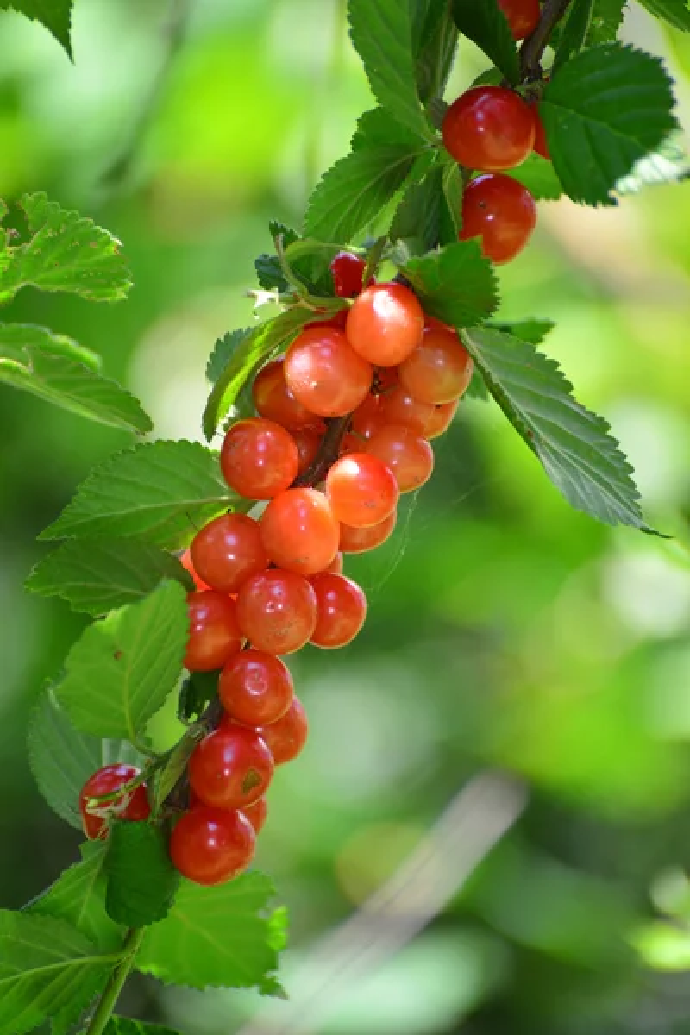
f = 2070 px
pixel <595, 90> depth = 10.1 inches.
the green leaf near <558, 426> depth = 10.8 inches.
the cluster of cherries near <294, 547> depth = 10.6 inches.
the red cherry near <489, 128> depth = 10.4 inches.
